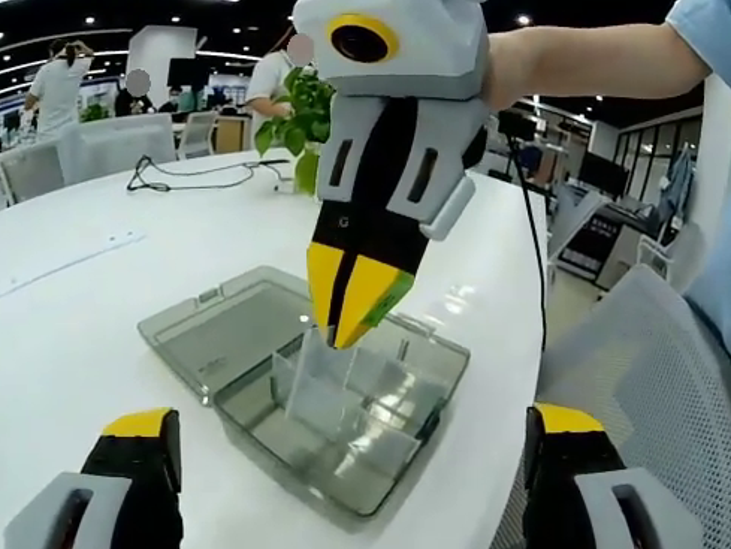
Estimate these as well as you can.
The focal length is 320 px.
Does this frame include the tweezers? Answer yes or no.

No.

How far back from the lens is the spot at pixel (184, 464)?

Approximately 15.5 cm.

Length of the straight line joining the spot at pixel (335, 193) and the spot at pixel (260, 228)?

Approximately 39.3 cm.

